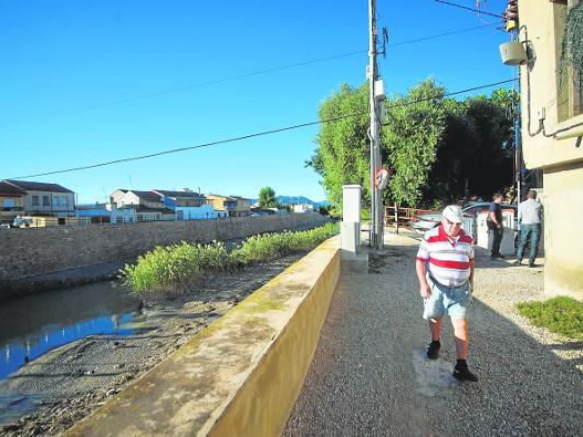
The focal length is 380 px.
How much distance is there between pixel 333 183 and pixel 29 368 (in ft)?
65.7

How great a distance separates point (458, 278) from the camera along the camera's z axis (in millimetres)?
3345

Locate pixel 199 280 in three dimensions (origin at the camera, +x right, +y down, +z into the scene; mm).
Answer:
(-2678, 1805, 10973)

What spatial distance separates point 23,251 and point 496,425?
1987cm

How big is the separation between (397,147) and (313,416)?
19187mm

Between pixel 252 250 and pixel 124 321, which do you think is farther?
pixel 252 250

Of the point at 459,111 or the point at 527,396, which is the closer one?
the point at 527,396

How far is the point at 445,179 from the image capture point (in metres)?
21.7

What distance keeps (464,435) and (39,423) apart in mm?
4542

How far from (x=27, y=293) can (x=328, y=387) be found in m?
14.9

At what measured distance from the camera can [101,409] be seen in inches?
62.4

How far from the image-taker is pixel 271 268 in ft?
40.9

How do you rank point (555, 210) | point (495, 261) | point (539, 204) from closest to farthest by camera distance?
1. point (555, 210)
2. point (539, 204)
3. point (495, 261)

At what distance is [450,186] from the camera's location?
22883mm

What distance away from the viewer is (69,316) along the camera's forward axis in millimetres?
10635

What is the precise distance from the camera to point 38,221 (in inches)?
1126

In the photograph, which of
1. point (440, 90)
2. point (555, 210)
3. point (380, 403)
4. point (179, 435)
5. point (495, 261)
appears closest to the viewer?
point (179, 435)

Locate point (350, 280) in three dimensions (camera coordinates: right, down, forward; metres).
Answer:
(1.20, 1.27, 7.74)

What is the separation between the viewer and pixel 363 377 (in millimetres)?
3370

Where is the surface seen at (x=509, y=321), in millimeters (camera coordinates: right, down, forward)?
(2814, 1327, 4884)

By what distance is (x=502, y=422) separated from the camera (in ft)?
8.73

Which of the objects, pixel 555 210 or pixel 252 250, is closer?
pixel 555 210

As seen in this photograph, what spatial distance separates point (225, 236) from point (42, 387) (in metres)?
28.7
